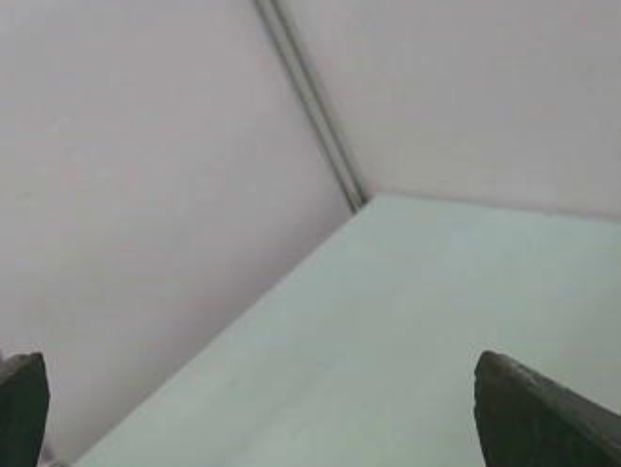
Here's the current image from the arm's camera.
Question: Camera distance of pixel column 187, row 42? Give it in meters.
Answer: 0.943 meters.

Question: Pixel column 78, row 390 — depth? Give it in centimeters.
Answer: 90.9 centimeters.

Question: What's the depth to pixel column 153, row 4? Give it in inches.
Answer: 35.8 inches.

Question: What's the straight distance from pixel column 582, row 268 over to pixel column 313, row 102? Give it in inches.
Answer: 17.8 inches.

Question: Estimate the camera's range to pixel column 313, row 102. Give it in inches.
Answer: 41.4 inches.

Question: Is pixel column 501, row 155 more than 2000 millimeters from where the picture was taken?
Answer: No.

